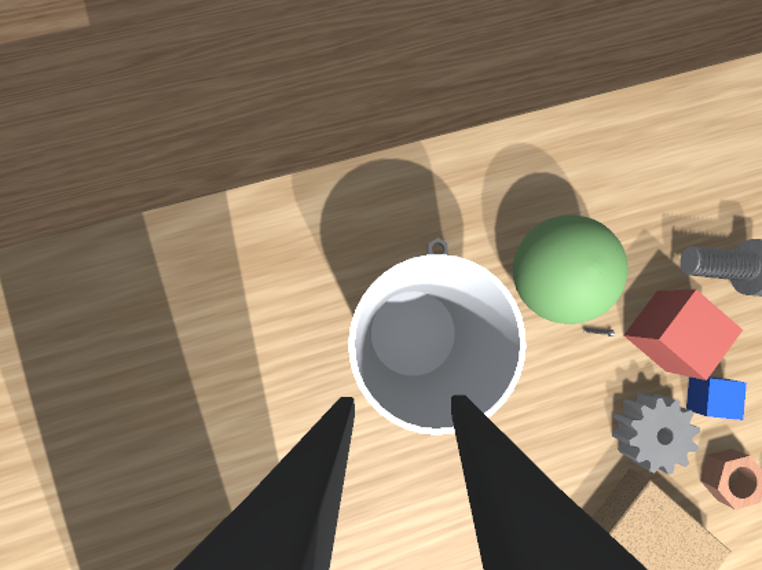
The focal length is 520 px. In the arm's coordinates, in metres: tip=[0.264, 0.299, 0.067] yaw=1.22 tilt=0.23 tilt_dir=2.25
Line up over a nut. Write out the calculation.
Nut: pixel (439, 242)
Where the gripper would land: (367, 349)
Offset right in the image ≈ 0.049 m
Offset up in the image ≈ 0.065 m
Image right, in the arm's axes = (cos(yaw), sin(yaw)) = (cos(1.22), sin(1.22)) = (0.344, 0.939)
Image up, in the arm's axes = (-sin(yaw), cos(yaw)) = (-0.939, 0.344)
Move = offset right * image right + offset up * image up = 0.049 * (0.344, 0.939) + 0.065 * (-0.939, 0.344) = (-0.044, 0.068) m
Target = tip + move = (0.264, 0.299) + (-0.044, 0.068) = (0.220, 0.367) m
Distance to move = sqrt((-0.044)^2 + 0.068^2) = 0.081 m
Lined up before the move (within 0.02 m)? 0.081 >= 0.02, so no
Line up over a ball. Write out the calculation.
Ball: pixel (570, 269)
Where the gripper would land: (367, 349)
Offset right in the image ≈ 0.110 m
Offset up in the image ≈ 0.042 m
Image right, in the arm's axes = (cos(yaw), sin(yaw)) = (cos(1.22), sin(1.22)) = (0.344, 0.939)
Image up, in the arm's axes = (-sin(yaw), cos(yaw)) = (-0.939, 0.344)
Move = offset right * image right + offset up * image up = 0.110 * (0.344, 0.939) + 0.042 * (-0.939, 0.344) = (-0.002, 0.118) m
Target = tip + move = (0.264, 0.299) + (-0.002, 0.118) = (0.262, 0.417) m
Distance to move = sqrt((-0.002)^2 + 0.118^2) = 0.118 m
Lined up before the move (within 0.02 m)? 0.118 >= 0.02, so no
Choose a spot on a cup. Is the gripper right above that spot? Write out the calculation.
Cup: pixel (436, 342)
Where the gripper would land: (367, 349)
Offset right in the image ≈ 0.046 m
Offset up in the image ≈ 0.000 m
Image right, in the arm's axes = (cos(yaw), sin(yaw)) = (cos(1.22), sin(1.22)) = (0.344, 0.939)
Image up, in the arm's axes = (-sin(yaw), cos(yaw)) = (-0.939, 0.344)
Move = offset right * image right + offset up * image up = 0.046 * (0.344, 0.939) + 0.000 * (-0.939, 0.344) = (0.016, 0.043) m
Target = tip + move = (0.264, 0.299) + (0.016, 0.043) = (0.280, 0.342) m
Distance to move = sqrt(0.016^2 + 0.043^2) = 0.046 m
Lined up (within 0.02 m)? 0.046 >= 0.02, so no
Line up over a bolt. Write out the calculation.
Bolt: pixel (600, 331)
Where the gripper would land: (367, 349)
Offset right in the image ≈ 0.158 m
Offset up in the image ≈ 0.005 m
Image right, in the arm's axes = (cos(yaw), sin(yaw)) = (cos(1.22), sin(1.22)) = (0.344, 0.939)
Image up, in the arm's axes = (-sin(yaw), cos(yaw)) = (-0.939, 0.344)
Move = offset right * image right + offset up * image up = 0.158 * (0.344, 0.939) + 0.005 * (-0.939, 0.344) = (0.050, 0.150) m
Target = tip + move = (0.264, 0.299) + (0.050, 0.150) = (0.314, 0.449) m
Distance to move = sqrt(0.050^2 + 0.150^2) = 0.158 m
Lined up before the move (within 0.02 m)? 0.158 >= 0.02, so no
